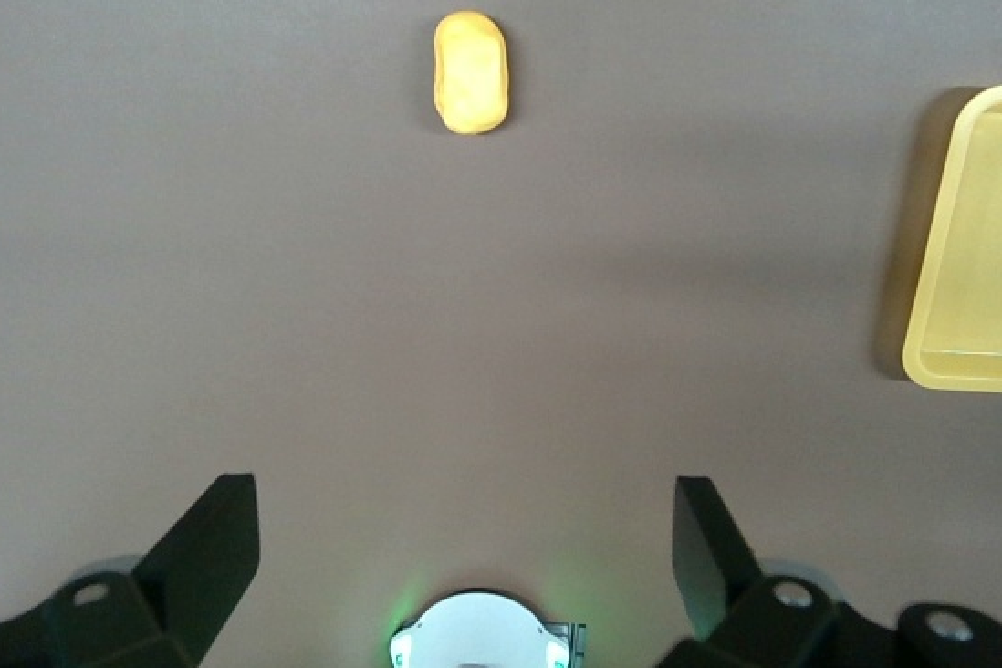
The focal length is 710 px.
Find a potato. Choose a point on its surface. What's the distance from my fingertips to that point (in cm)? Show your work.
Where the fingertips would meet: pixel (466, 523), depth ≈ 16.4 cm
Potato: pixel (471, 75), depth ≈ 52.2 cm
Forward = object depth − fingertip depth = 52.2 − 16.4 = 35.8 cm
Right of the fingertips ≈ -1.9 cm
Down from the fingertips ≈ -19.5 cm
Total distance = √(forward² + right² + down²) = √(35.8² + (-1.9)² + (-19.5)²) = 40.8 cm
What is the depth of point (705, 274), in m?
0.615
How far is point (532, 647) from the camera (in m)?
0.718
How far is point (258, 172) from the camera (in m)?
0.602
